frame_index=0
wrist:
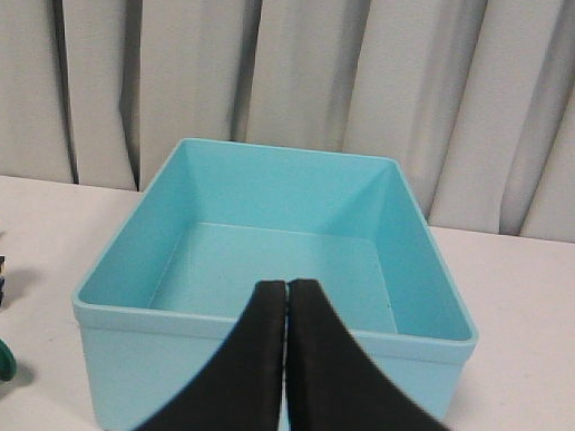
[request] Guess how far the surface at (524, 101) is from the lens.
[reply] Approximately 59.7cm.
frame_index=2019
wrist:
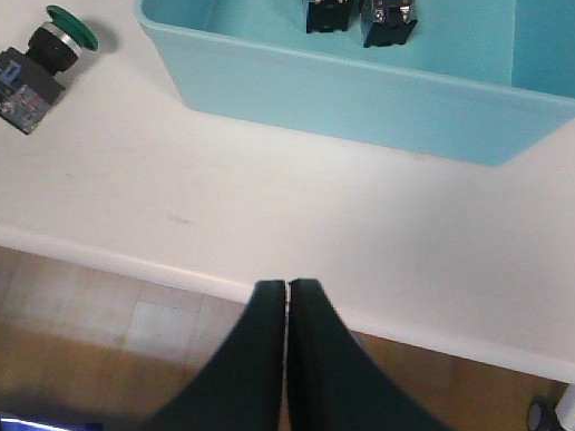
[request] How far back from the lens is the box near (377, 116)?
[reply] The camera is 33.5cm from the box near (377, 116).
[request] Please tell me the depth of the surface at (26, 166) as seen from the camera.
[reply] It's about 36.7cm away.
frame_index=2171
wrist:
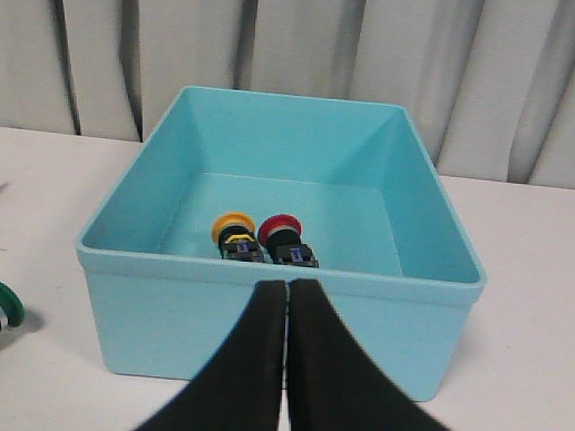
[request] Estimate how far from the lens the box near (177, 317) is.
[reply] Its depth is about 35.0cm.
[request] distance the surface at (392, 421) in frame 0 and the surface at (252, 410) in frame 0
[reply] Straight line: 1.7cm.
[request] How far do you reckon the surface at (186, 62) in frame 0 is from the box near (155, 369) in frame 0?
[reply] Around 35.8cm.
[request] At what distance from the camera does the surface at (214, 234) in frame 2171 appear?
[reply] About 48.7cm.
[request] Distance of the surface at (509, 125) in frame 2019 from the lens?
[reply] I'd estimate 30.9cm.
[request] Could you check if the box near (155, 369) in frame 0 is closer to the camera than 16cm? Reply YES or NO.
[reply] NO
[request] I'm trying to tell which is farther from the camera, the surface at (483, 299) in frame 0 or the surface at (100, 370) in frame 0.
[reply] I think the surface at (483, 299) in frame 0.
